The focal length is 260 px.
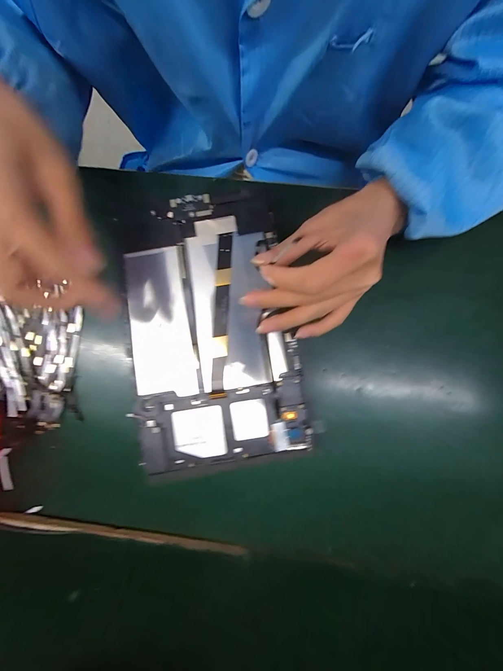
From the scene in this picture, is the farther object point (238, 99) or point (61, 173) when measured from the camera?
point (238, 99)

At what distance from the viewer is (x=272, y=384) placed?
0.222 m

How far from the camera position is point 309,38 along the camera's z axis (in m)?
0.212

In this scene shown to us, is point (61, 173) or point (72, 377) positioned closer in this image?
point (61, 173)

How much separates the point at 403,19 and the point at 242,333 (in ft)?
0.931

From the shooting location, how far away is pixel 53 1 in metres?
0.205

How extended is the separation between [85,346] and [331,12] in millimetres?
347

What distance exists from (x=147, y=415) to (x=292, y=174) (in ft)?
1.184

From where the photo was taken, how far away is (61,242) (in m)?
0.150

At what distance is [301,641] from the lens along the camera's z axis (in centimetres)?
23.9

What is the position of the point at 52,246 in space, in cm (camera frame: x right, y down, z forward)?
(-11.5, -5.1, 14.9)

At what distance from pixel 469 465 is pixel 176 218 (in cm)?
39.8

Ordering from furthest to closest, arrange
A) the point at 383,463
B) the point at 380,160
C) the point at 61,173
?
the point at 383,463 > the point at 380,160 > the point at 61,173

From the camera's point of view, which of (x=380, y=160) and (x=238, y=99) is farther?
(x=238, y=99)

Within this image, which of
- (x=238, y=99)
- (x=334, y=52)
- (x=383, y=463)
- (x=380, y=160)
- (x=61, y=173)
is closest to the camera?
(x=61, y=173)

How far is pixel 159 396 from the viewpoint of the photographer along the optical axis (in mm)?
225

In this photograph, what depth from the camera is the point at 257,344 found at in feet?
0.752

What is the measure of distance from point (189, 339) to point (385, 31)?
0.326 m

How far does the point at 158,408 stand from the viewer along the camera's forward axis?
0.733 ft

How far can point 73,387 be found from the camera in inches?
9.99

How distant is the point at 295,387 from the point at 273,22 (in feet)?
0.964

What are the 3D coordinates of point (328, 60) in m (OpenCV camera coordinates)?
(0.068, -0.242, 0.228)

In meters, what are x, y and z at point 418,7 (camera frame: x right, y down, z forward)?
(0.130, -0.254, 0.201)
